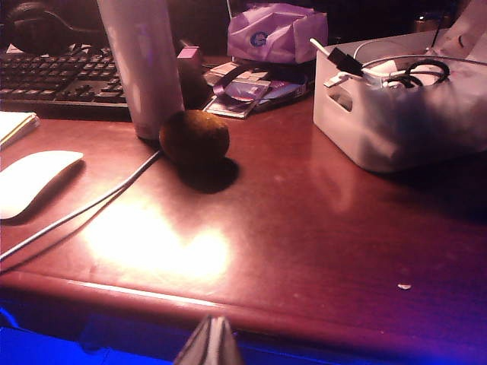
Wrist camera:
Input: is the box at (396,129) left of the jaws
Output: no
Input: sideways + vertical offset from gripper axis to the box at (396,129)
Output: right by 0.136 m, down by 0.027 m
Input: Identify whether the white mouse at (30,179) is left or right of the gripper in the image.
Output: left
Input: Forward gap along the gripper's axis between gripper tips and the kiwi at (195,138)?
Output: ~0.246 m
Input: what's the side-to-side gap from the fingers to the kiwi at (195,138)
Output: left by 0.046 m
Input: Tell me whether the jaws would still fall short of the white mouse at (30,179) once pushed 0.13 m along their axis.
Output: yes
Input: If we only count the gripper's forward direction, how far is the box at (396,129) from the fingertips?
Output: ~0.227 m
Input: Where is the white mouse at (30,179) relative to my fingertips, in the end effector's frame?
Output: left by 0.203 m, down by 0.079 m, forward by 0.227 m
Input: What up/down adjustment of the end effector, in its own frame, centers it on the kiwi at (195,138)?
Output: down by 0.043 m
